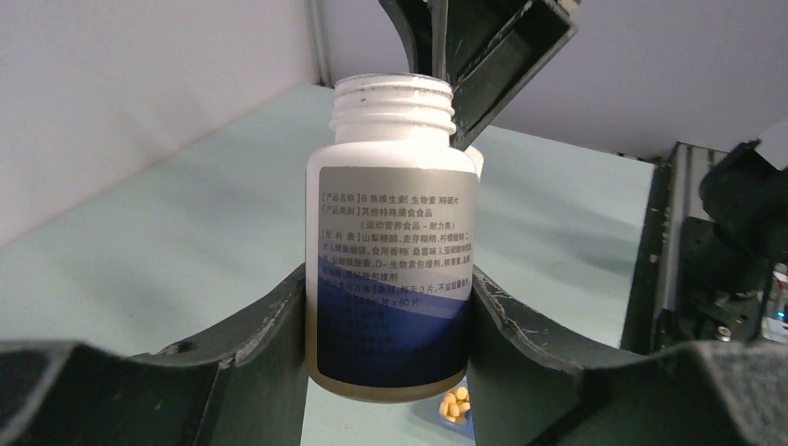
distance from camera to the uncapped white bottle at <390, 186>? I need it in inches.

3.9

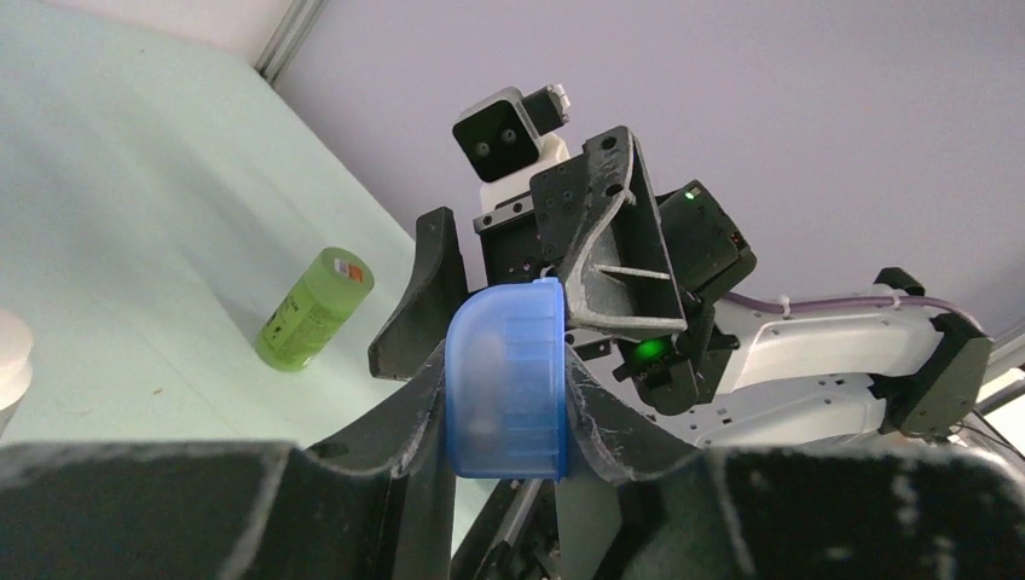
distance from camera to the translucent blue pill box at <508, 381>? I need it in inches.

4.0

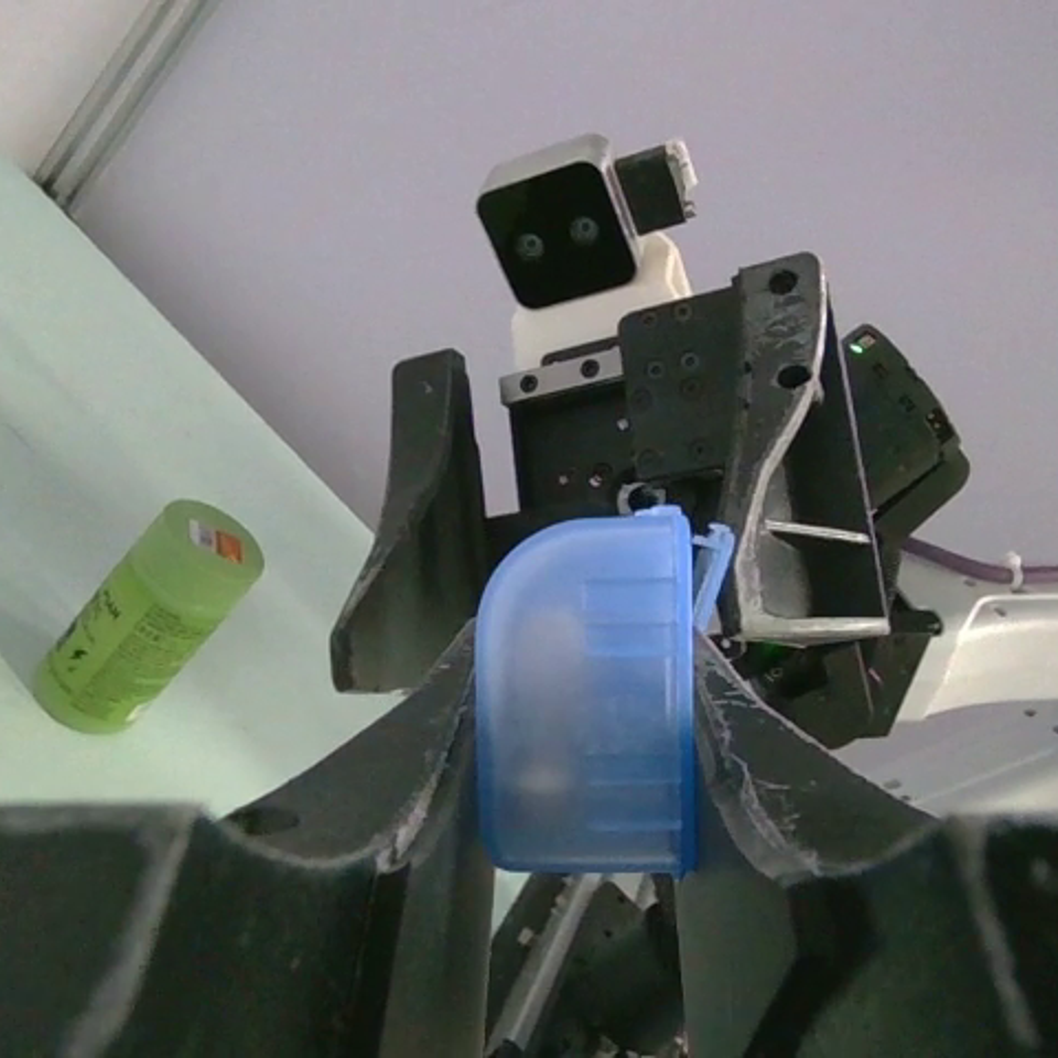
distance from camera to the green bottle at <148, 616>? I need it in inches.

15.6

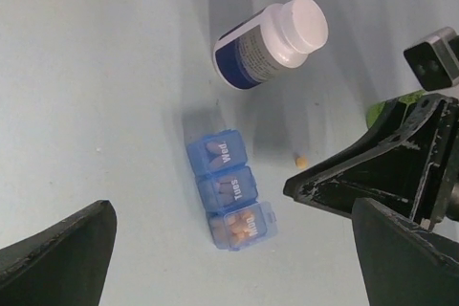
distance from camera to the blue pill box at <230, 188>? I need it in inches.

11.9

